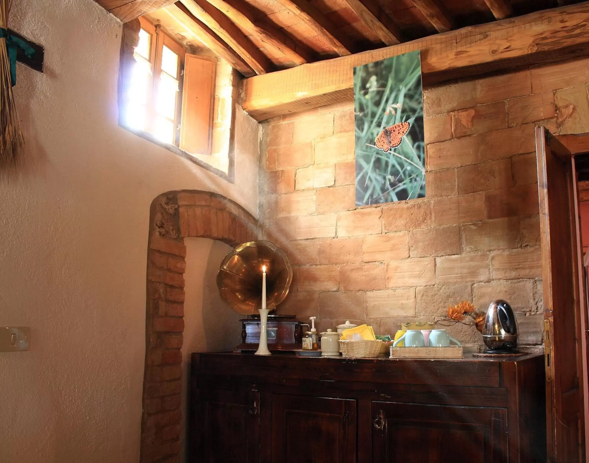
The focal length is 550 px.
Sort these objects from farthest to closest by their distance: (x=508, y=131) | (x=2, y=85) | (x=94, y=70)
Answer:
(x=508, y=131) > (x=94, y=70) > (x=2, y=85)

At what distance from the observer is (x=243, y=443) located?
3.19 metres

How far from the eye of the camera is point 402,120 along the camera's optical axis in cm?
362

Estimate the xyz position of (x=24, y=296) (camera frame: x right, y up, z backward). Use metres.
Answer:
(-1.22, -0.29, -2.50)

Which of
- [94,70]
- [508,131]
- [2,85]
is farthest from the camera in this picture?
[508,131]

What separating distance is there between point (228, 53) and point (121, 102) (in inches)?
44.0

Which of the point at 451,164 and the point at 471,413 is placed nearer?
the point at 471,413

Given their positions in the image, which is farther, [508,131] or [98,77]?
[508,131]

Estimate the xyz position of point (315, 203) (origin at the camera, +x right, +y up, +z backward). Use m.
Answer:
(0.16, 0.21, -4.16)

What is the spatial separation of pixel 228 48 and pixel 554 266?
262 centimetres

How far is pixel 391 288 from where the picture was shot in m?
3.78

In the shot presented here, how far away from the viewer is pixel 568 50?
331cm

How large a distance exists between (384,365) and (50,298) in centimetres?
169

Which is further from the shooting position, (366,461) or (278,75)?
(278,75)

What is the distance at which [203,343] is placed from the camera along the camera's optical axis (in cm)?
371

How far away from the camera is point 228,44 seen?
3934 mm

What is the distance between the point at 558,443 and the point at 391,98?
7.38 ft

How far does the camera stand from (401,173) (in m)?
3.59

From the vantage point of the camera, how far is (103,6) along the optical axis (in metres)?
3.05

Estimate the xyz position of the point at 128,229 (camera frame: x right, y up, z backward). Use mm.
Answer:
(-941, 11, -3121)

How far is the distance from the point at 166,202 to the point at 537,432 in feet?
7.92

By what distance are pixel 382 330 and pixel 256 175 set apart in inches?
62.3

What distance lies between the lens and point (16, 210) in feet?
8.19
